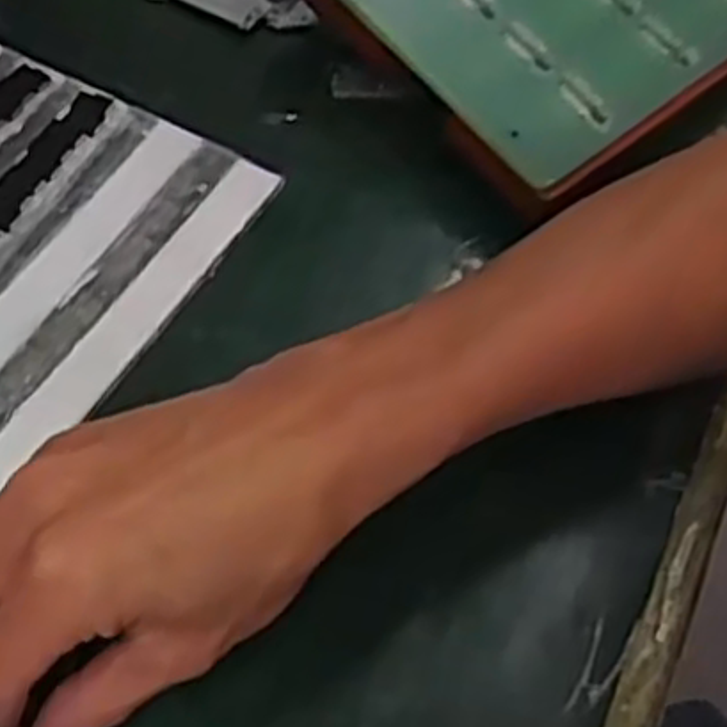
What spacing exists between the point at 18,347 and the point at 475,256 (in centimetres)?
18.4

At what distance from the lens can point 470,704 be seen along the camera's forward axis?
360 mm

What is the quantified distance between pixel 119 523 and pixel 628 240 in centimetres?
18.8

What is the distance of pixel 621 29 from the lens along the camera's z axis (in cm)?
51.0

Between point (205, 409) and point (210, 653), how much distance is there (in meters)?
0.066

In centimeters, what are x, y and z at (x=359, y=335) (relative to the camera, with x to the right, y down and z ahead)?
(-0.2, -0.8, 33.8)

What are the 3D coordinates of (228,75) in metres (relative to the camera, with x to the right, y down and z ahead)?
(-0.061, -0.126, 0.506)

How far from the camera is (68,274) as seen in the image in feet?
1.388

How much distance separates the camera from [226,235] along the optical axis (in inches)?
17.37

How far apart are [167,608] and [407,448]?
0.263 feet

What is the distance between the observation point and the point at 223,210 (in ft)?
1.465

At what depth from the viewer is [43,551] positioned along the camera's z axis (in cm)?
26.8

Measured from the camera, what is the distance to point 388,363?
32.7 cm

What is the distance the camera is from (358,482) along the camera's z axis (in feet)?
1.014

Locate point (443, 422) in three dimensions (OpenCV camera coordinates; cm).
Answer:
(2.1, 1.7, 32.3)

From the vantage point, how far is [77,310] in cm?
41.3
